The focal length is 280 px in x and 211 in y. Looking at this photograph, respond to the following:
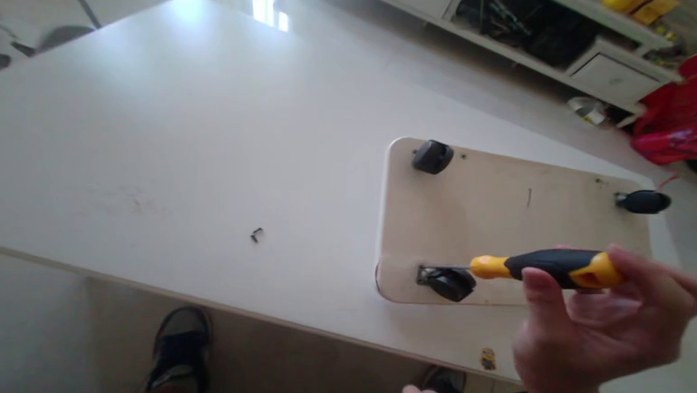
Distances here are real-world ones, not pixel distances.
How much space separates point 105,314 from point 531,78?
2.37 meters

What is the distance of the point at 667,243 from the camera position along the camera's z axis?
100.9 cm

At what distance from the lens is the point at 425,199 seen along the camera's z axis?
0.36 meters

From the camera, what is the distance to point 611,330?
139 mm

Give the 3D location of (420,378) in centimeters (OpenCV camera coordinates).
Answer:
(18.0, 59.8, 60.4)

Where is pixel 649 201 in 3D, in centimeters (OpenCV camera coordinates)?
(45.9, 0.9, 40.5)

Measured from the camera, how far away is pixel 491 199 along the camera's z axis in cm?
38.7

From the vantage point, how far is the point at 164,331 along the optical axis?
574mm

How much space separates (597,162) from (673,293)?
824 millimetres

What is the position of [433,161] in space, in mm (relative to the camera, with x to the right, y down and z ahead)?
(102, -53, 341)

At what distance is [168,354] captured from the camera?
499 mm

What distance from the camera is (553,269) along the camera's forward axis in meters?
0.16

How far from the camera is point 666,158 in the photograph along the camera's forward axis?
5.438 feet

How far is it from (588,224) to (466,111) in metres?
1.07

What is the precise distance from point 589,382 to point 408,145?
34.8 centimetres

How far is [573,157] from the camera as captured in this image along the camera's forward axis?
736 millimetres

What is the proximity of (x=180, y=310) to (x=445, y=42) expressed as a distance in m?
2.11
